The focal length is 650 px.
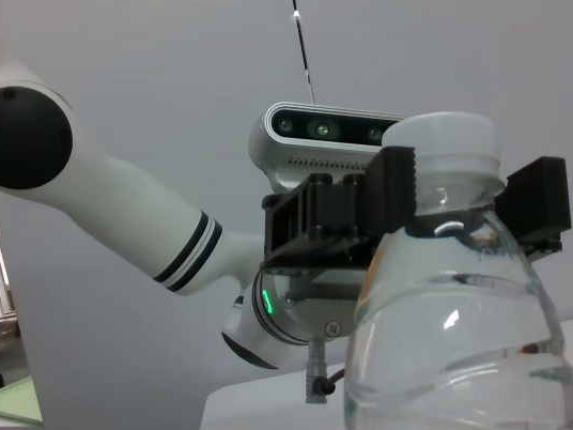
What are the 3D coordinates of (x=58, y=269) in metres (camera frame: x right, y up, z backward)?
(-0.276, -0.065, -0.792)

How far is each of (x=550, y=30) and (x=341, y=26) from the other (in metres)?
0.25

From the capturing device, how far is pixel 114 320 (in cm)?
80.5

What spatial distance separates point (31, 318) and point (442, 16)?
61.9 cm

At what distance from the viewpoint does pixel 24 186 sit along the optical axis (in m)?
0.40

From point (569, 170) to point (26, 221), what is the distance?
667 mm

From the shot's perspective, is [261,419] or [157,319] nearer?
[261,419]

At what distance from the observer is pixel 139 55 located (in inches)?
30.95

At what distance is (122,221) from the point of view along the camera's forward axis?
43.9 centimetres

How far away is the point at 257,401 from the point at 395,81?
414mm

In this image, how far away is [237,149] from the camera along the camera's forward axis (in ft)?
2.63

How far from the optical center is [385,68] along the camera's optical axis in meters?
0.80

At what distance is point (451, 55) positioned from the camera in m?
0.79

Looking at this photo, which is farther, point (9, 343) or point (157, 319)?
point (9, 343)

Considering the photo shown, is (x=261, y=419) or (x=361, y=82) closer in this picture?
(x=261, y=419)

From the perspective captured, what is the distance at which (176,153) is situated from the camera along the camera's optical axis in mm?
799

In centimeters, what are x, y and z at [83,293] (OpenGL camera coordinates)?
(-24.8, -9.6, -79.9)
